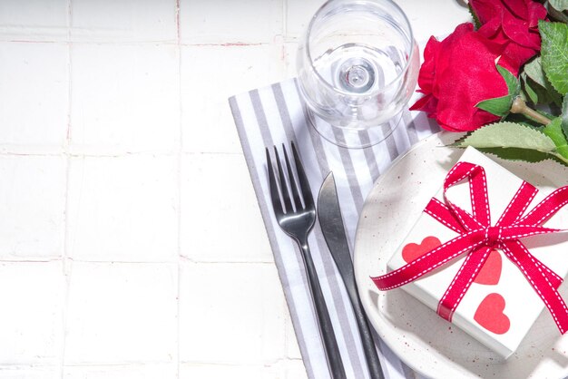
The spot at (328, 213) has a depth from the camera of 33.8 inches.
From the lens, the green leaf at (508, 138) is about 30.4 inches away.
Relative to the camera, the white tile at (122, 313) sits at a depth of 34.9 inches.
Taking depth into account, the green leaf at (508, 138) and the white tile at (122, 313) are 12.9 inches apart.
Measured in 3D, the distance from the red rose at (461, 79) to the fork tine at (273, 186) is 6.6 inches.
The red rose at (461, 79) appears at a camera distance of 31.0 inches.
